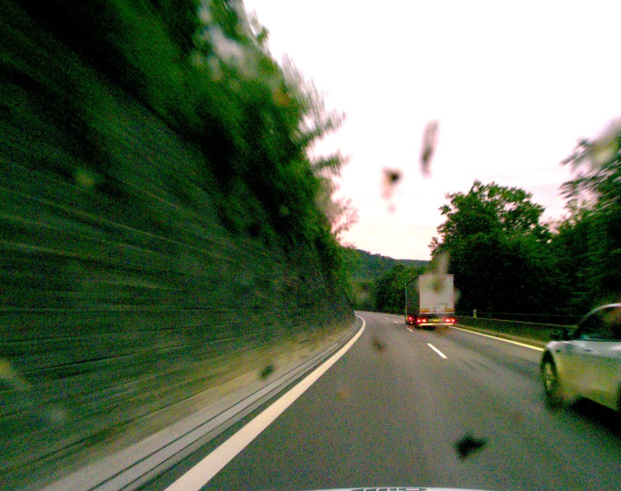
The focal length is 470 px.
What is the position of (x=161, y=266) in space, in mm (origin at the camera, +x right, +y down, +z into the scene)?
(-2142, 352, 7511)

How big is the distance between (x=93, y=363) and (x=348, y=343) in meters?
16.8

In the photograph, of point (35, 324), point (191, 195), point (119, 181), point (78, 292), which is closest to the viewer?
point (35, 324)

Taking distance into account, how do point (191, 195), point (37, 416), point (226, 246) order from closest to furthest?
point (37, 416)
point (191, 195)
point (226, 246)

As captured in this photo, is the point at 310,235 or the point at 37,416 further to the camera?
the point at 310,235

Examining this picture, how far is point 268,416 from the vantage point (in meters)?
6.71

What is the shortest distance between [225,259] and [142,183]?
2955mm

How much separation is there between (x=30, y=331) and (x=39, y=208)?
1.38 metres

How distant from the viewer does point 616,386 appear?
5009 mm

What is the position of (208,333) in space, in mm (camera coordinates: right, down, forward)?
(-1676, 1523, 8366)

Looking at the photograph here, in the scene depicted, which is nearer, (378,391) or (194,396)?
(194,396)

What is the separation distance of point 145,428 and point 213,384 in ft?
7.74

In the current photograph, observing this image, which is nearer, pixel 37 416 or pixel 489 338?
pixel 37 416

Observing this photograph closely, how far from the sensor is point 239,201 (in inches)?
513

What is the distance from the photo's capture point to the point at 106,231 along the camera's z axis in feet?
21.2

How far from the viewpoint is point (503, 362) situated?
12.1 m

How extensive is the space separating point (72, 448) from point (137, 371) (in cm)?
158

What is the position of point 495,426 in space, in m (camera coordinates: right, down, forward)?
(2.38, 2.27, 5.57)

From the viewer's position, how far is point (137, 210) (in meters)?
7.37

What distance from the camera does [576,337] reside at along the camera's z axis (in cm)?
580

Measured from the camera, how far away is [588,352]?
5.86 m

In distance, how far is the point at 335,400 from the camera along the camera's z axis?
7759mm

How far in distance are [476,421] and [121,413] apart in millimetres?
4281
